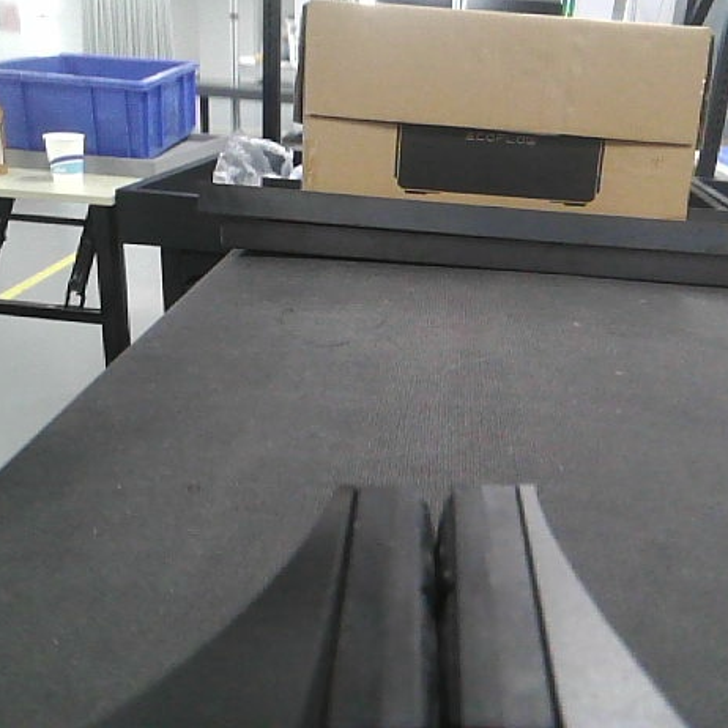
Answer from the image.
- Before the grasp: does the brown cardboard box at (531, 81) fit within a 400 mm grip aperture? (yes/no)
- yes
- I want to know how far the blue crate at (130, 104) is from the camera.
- ~129.8 cm
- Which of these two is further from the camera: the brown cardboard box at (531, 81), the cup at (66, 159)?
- the cup
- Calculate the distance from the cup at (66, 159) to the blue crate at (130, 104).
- ~13.7 cm
